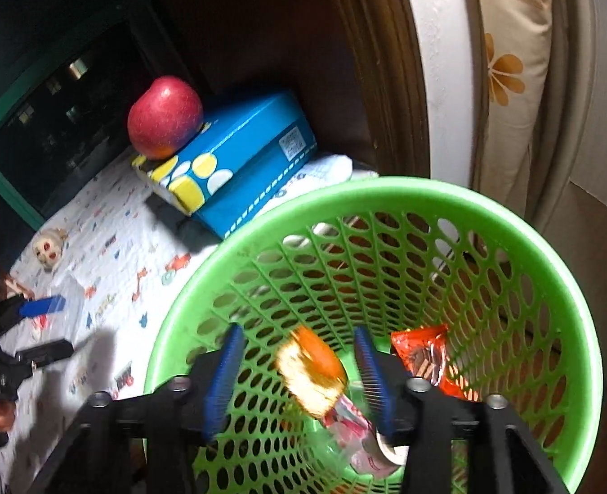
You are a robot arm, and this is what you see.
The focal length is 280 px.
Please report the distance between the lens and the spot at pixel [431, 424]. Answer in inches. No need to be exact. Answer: 2 inches.
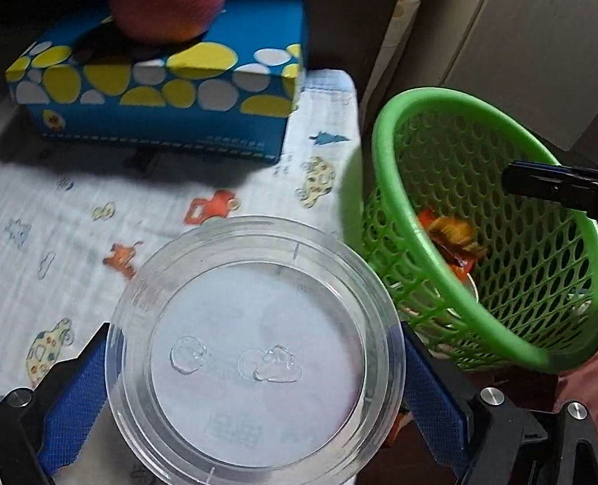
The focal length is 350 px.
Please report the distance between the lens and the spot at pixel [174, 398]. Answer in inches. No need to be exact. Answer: 4 inches.
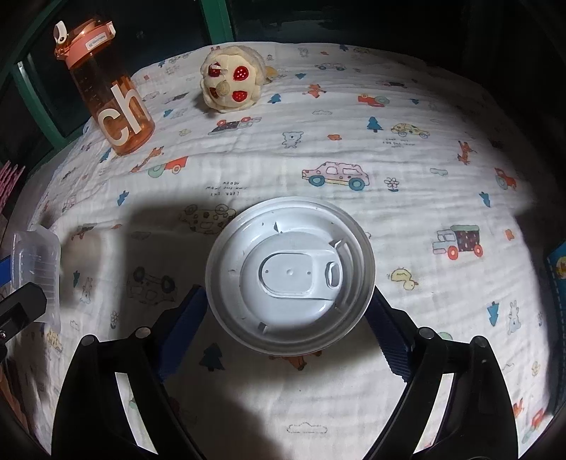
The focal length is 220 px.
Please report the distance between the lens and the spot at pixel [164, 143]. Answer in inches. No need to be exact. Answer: 9 inches.
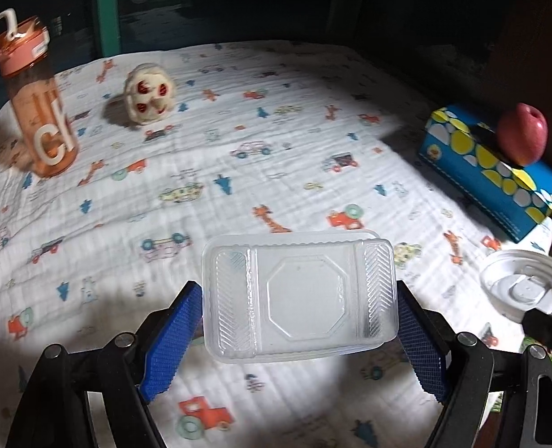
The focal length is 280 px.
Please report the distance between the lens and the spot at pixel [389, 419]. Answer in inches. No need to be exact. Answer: 7 inches.
